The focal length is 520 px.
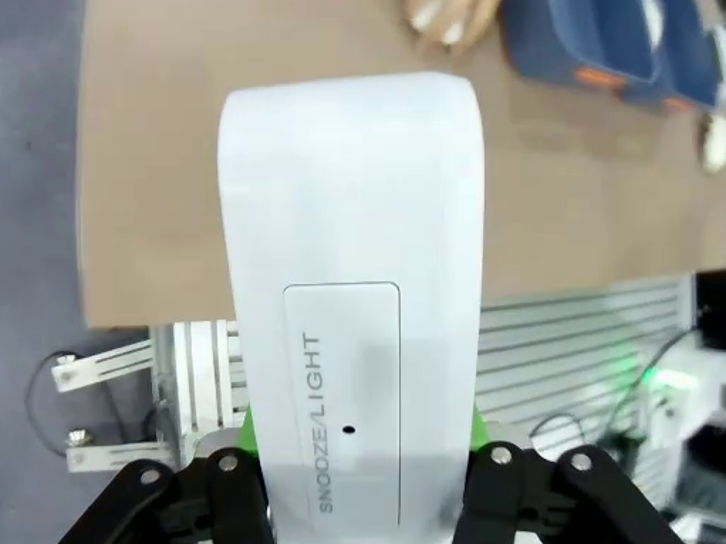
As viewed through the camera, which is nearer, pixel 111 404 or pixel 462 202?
pixel 462 202

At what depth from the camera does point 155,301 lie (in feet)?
1.27

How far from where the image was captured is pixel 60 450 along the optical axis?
43.09 inches

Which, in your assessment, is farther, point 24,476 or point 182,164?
point 24,476

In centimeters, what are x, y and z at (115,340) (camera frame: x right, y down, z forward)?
(-60.9, 17.3, 117.1)

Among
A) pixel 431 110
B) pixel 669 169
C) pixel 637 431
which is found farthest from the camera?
pixel 637 431

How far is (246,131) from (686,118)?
0.91 metres

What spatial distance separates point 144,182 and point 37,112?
3.304 ft

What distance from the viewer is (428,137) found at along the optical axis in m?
0.08

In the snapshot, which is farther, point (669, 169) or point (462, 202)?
point (669, 169)

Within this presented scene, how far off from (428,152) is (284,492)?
0.248 feet

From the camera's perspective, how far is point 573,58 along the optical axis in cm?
47.4

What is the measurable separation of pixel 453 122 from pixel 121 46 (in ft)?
1.31

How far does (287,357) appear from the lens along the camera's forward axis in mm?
93

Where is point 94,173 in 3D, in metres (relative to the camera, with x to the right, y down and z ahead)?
(-0.213, -0.077, 0.367)

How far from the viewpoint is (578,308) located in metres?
0.80

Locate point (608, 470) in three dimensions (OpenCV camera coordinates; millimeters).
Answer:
(53, 42, 96)

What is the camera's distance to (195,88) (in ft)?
1.32

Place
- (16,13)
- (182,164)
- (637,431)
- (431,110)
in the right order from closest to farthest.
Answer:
1. (431,110)
2. (182,164)
3. (637,431)
4. (16,13)

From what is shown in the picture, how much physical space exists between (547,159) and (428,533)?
0.54 meters

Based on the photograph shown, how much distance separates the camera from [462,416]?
0.10 metres

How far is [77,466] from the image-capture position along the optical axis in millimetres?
1029

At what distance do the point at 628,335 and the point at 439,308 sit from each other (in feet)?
3.06
